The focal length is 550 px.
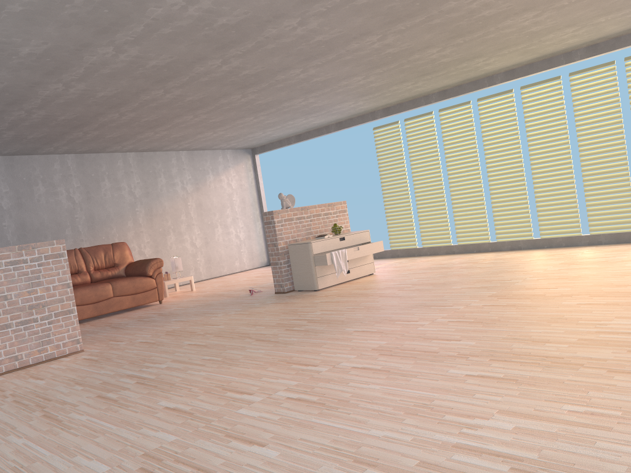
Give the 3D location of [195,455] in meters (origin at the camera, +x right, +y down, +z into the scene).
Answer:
(-0.51, 0.93, 2.33)

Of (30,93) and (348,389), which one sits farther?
(30,93)

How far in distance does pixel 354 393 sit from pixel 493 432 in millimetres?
841

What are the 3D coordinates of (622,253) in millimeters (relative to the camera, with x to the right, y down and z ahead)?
(3372, 186, 5998)

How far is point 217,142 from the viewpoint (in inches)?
388

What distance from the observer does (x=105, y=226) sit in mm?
9057

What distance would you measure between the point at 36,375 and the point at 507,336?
11.8 ft

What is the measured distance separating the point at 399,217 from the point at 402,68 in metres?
3.16

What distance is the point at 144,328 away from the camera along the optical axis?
19.2 ft

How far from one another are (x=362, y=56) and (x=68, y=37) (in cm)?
285

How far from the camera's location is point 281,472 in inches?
80.8

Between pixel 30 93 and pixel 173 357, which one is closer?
pixel 173 357

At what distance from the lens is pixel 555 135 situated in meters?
7.17

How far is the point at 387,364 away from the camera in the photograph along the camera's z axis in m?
3.22

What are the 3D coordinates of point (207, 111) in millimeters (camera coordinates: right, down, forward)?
(-1401, -1634, 7120)

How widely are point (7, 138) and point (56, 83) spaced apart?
251cm

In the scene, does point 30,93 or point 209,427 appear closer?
point 209,427

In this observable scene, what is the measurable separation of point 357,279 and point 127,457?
4998 millimetres

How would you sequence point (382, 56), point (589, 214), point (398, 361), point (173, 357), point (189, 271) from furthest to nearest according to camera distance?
point (189, 271), point (589, 214), point (382, 56), point (173, 357), point (398, 361)

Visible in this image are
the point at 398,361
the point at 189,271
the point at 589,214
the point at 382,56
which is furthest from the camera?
the point at 189,271

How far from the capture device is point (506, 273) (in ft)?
19.1

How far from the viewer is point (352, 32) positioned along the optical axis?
4.83 meters

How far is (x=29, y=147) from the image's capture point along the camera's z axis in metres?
7.71
